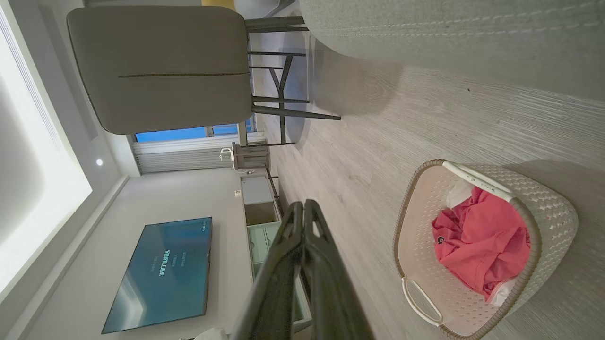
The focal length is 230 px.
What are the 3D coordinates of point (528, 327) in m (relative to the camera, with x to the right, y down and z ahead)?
(0.412, 0.288, 0.397)

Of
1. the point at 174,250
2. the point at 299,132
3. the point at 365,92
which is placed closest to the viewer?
the point at 365,92

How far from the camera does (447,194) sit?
47.5 cm

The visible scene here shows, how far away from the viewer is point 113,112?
78.1 cm

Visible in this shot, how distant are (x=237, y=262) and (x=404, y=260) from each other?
2.020 metres

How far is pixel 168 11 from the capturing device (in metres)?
0.744

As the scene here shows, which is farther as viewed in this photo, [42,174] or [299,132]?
[42,174]

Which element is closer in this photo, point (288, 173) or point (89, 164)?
point (288, 173)

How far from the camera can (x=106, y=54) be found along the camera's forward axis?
70.4 cm

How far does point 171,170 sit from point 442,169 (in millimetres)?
4094

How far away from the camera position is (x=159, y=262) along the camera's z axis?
211.3 cm

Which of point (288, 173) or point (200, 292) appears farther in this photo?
point (288, 173)

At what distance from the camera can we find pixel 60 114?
8.373ft

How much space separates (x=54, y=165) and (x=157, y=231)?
1.353 metres

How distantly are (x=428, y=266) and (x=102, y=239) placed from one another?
10.571ft

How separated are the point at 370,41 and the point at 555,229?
0.328m

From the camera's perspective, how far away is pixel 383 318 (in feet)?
2.954

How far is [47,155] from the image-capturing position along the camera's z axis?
2.362 m

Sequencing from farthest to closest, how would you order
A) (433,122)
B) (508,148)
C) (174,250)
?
(174,250), (433,122), (508,148)

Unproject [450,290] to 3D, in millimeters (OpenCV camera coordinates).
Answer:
(311, 256, 478)

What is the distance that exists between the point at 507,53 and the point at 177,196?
3.577 meters

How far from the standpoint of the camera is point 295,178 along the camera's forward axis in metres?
2.117

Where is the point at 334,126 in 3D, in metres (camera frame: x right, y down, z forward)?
(0.167, -0.210, 1.171)
